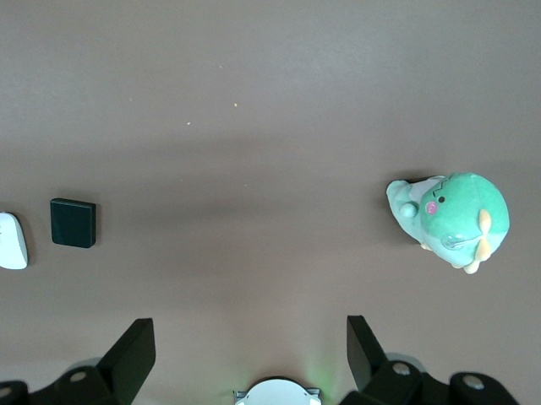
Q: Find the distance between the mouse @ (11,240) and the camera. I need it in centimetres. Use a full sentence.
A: The mouse @ (11,240) appears at a camera distance of 58.9 centimetres.
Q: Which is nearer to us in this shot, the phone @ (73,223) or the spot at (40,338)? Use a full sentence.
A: Between the phone @ (73,223) and the spot at (40,338), the one more in the foreground is the phone @ (73,223).
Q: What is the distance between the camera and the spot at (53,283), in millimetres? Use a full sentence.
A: Measured from the camera, the spot at (53,283) is 635 millimetres away.
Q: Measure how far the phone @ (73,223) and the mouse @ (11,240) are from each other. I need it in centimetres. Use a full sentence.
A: The real-world distance between the phone @ (73,223) and the mouse @ (11,240) is approximately 12.6 centimetres.
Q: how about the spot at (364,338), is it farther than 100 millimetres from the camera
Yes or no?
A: Yes.
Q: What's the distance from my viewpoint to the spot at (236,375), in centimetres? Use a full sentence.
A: The camera sees the spot at (236,375) at a depth of 70.1 centimetres.
